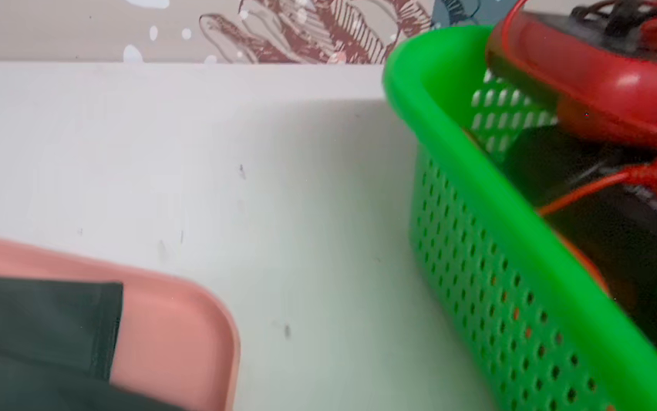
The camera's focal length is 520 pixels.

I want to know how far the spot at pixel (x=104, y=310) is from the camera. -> Roughly 22 centimeters
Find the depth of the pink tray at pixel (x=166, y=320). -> Roughly 23 centimeters
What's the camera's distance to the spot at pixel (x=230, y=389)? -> Roughly 21 centimeters
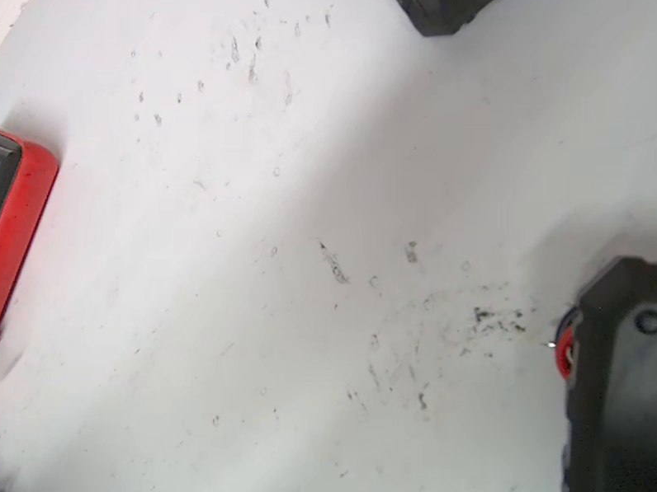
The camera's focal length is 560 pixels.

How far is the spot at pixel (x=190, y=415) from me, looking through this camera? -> Roughly 25 centimeters
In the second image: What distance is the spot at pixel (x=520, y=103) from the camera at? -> Roughly 21 centimeters
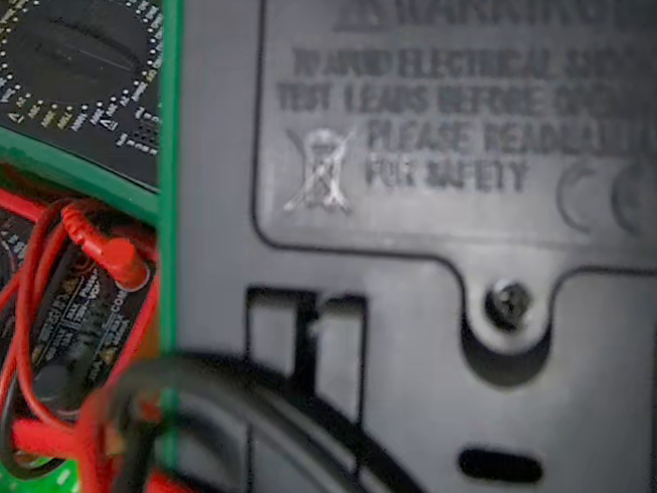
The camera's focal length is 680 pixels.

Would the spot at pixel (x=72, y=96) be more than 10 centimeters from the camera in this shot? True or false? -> True
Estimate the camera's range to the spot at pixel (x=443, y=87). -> Roughly 6 centimeters
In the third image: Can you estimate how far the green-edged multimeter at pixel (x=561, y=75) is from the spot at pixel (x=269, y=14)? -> Roughly 3 centimeters
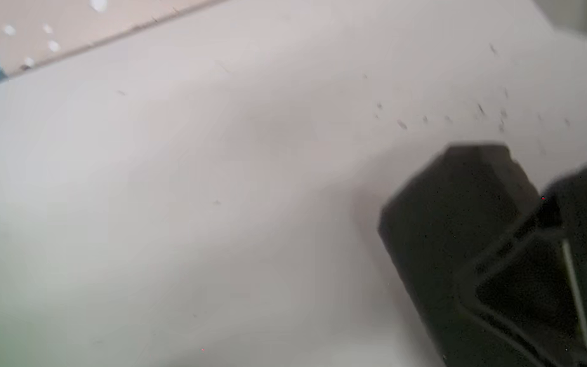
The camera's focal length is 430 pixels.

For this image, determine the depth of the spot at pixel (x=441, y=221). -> Roughly 21 centimeters
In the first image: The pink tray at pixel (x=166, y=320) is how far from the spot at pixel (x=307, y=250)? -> Roughly 9 centimeters
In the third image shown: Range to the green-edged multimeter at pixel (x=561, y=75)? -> Roughly 6 centimeters
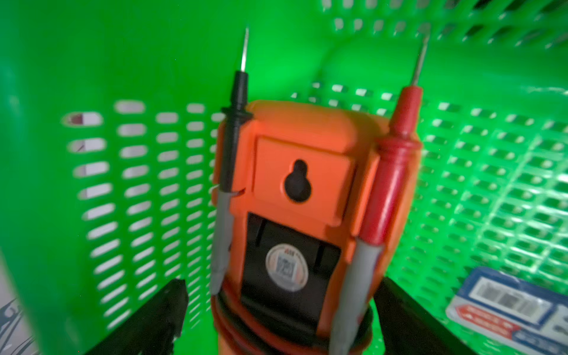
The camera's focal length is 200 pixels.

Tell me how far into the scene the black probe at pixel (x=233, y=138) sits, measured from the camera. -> Roughly 8 centimeters
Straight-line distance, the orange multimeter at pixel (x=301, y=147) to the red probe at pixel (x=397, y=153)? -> Roughly 3 centimeters
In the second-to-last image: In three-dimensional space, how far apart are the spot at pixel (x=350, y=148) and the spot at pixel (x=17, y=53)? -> Roughly 34 centimeters
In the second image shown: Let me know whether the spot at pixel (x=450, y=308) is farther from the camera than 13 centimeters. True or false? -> True
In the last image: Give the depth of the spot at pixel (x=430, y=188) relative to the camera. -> Roughly 10 centimeters
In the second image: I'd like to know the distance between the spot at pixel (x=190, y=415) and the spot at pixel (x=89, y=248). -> Roughly 13 centimeters
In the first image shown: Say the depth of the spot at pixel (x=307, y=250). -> Roughly 29 centimeters
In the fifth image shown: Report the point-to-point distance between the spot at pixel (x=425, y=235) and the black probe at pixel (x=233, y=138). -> Roughly 10 centimeters
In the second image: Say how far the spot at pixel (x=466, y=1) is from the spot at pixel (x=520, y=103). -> Roughly 4 centimeters
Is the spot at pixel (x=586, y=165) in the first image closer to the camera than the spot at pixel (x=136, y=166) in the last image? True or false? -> False
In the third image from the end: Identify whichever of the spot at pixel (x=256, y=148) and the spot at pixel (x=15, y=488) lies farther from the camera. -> The spot at pixel (x=15, y=488)
